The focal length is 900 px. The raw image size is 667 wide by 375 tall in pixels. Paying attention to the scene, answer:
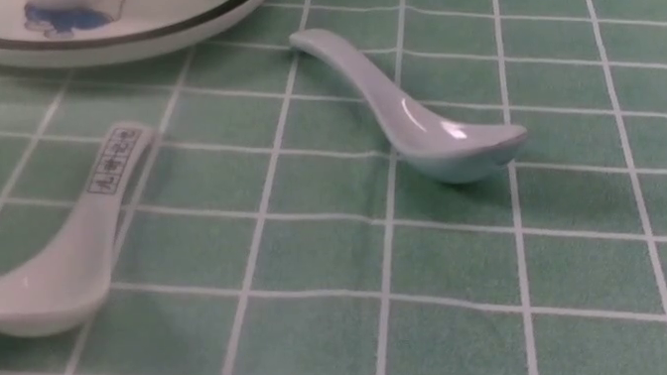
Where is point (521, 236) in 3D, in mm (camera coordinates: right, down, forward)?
(69, 18, 328)

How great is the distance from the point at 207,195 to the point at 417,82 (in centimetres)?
11.5

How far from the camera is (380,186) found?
0.351 meters

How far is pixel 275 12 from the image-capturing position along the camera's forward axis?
0.453m

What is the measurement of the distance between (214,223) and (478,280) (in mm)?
99

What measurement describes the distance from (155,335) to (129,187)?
7.7 cm

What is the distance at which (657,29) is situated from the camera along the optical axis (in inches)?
17.23

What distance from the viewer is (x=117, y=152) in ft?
1.160

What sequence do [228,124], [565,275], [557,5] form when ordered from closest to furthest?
[565,275] < [228,124] < [557,5]

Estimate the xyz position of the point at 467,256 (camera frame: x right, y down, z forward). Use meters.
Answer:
(0.048, 0.025, 0.321)

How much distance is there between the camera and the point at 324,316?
0.984 feet

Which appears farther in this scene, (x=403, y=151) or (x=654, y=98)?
(x=654, y=98)

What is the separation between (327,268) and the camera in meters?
0.317

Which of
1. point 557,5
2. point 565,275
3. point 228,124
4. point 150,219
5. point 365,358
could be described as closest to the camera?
point 365,358

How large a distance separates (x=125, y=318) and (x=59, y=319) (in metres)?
0.033

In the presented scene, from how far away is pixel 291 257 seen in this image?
0.321 m

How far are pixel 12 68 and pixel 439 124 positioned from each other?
19.4 centimetres

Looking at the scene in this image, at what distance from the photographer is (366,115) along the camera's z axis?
387 millimetres

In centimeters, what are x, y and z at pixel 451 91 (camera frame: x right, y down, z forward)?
(5.2, -4.3, 40.0)

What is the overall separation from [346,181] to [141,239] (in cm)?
8.1

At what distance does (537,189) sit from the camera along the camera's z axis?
34.8cm

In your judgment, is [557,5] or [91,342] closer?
[91,342]

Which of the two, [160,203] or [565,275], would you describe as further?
[160,203]
